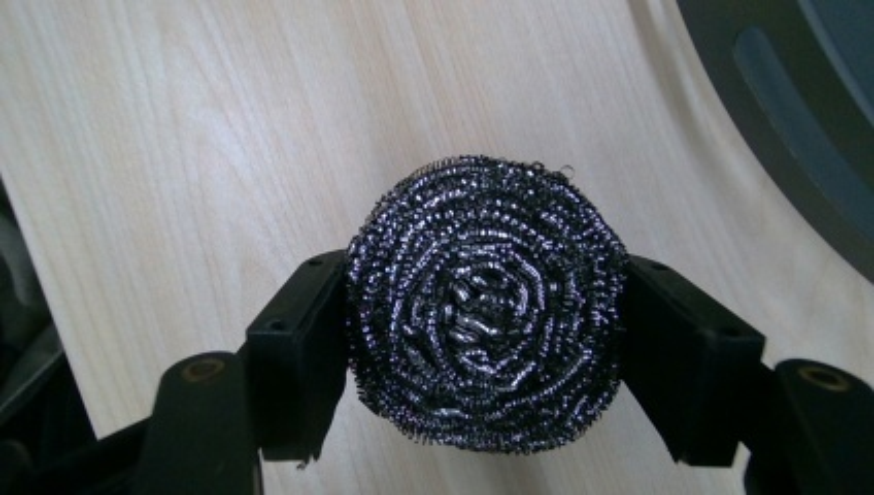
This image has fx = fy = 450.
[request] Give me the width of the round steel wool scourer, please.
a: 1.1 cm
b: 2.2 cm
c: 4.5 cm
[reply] c
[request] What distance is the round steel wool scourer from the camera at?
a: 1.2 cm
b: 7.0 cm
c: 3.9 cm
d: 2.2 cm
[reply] b
